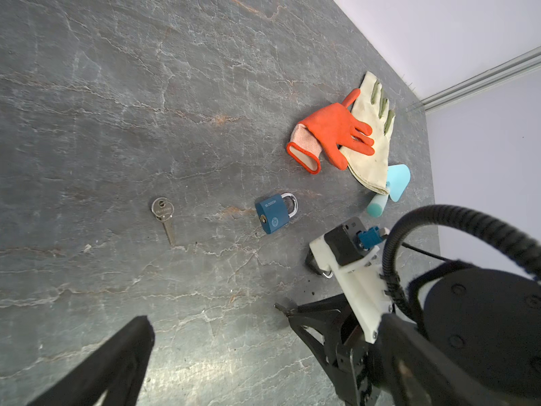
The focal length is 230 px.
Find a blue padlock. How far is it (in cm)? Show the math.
Position in the image: (273, 213)
Edge pixels: (272, 196), (284, 225)
Size in pixels = sqrt((284 - 272)^2 + (225 - 196)^2) = 31 px
Physical size ≈ 3.6 cm
Depth = focal length * physical size / size in pixels = 230 * 3.6 / 31 = 26.7 cm
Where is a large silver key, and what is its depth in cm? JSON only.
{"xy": [162, 207], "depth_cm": 21.3}
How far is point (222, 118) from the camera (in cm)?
26.8
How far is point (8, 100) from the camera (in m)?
0.16
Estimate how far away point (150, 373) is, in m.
0.19
